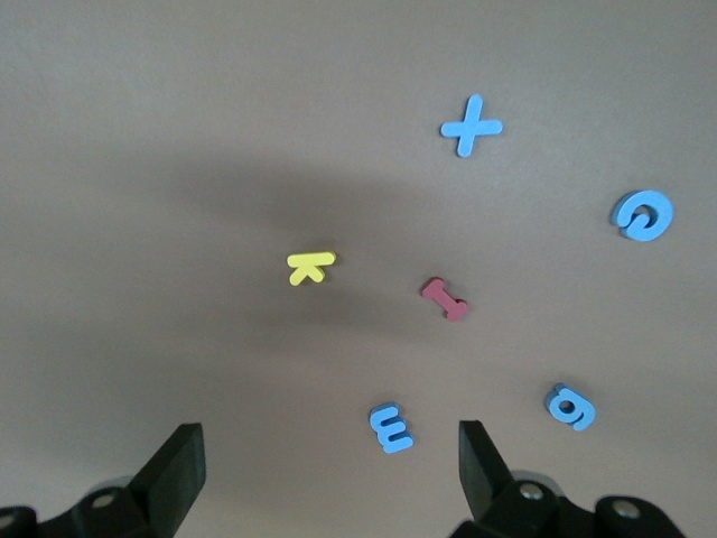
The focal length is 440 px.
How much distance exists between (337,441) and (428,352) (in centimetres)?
10.4

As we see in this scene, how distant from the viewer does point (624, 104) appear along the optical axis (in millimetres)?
263

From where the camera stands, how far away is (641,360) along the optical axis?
29.8cm

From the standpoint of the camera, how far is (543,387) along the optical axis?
0.311 meters

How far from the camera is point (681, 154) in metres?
0.266

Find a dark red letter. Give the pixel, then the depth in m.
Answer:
(445, 298), 0.297 m

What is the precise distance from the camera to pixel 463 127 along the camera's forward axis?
27.2 centimetres

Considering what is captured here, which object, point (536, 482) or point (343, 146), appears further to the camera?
point (343, 146)

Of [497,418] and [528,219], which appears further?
[497,418]

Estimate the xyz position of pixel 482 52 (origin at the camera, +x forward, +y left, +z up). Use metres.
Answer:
(0.265, -0.075, 0.135)

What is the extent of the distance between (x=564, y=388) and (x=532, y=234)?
0.366 ft

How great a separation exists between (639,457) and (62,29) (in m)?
0.505

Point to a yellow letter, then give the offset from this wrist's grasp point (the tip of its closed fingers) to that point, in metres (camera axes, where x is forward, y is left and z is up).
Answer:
[310, 268], offset (0.139, 0.024, 0.061)

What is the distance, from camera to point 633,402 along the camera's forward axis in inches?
12.05

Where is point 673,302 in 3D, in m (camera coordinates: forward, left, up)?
(0.287, -0.209, -0.021)

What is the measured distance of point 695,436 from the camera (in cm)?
30.7

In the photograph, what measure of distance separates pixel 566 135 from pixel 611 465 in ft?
0.794

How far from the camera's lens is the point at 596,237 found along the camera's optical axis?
0.928 feet

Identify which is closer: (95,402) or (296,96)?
(296,96)
